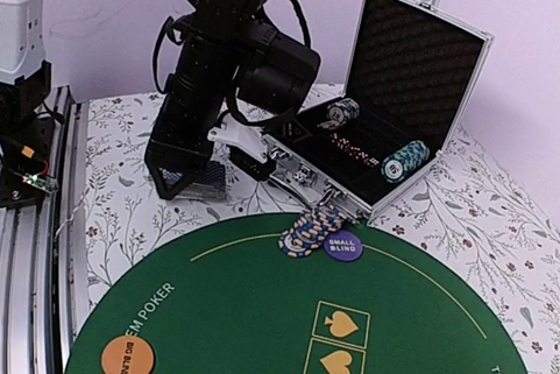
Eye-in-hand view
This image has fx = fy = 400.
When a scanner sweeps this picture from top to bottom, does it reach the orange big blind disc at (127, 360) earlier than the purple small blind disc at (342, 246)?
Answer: no
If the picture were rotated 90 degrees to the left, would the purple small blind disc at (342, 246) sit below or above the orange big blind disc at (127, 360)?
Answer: above
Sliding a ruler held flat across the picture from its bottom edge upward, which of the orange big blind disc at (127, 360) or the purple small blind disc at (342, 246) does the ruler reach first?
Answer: the orange big blind disc
